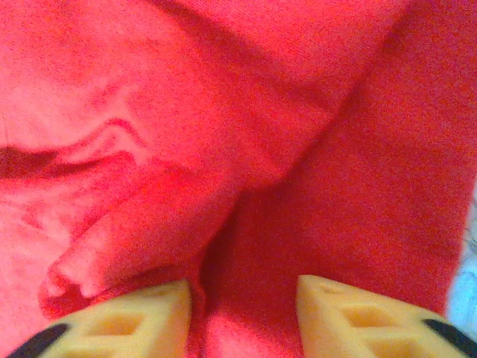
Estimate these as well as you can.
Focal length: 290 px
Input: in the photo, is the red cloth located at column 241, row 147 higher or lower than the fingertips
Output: The red cloth located at column 241, row 147 is higher in the photo.
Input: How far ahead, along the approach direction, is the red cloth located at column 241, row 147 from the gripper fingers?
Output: 0.009 metres.
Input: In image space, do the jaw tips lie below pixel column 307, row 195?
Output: Yes.
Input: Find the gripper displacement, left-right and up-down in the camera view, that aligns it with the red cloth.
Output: Move the gripper 0.001 metres to the left and 0.045 metres up.
